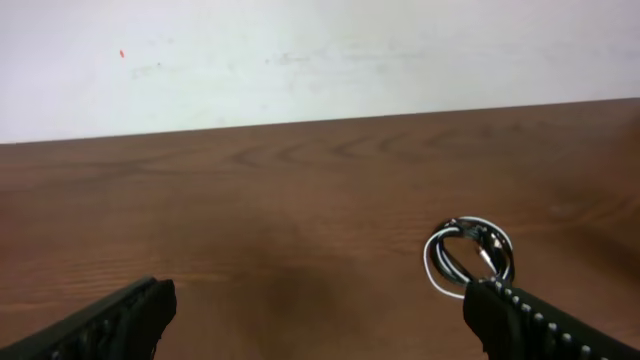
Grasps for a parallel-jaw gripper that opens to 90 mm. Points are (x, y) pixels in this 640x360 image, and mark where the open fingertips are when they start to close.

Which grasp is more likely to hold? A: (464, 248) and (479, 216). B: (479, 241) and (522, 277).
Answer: A

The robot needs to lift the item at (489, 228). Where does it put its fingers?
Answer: [[475, 254], [525, 263]]

